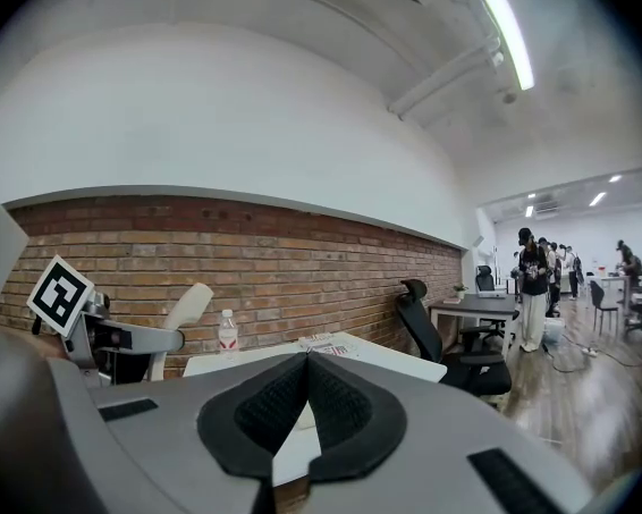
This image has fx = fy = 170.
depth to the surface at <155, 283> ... 522 mm
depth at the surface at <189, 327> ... 571 mm
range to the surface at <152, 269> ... 521 mm
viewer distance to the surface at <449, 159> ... 2461 mm
